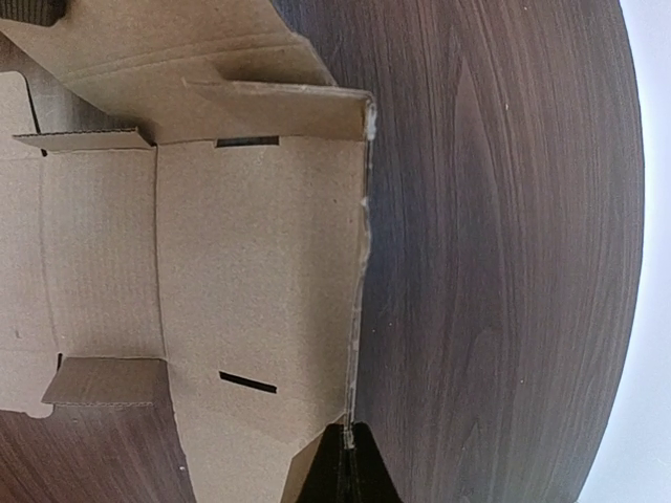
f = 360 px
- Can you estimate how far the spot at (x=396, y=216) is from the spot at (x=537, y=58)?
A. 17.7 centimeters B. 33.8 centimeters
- A. 17.7 centimeters
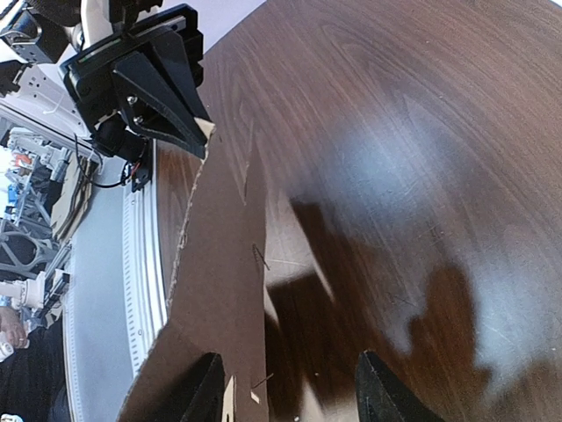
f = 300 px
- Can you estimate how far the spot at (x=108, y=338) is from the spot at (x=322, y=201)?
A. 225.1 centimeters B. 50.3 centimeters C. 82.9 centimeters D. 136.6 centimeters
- B. 50.3 centimeters
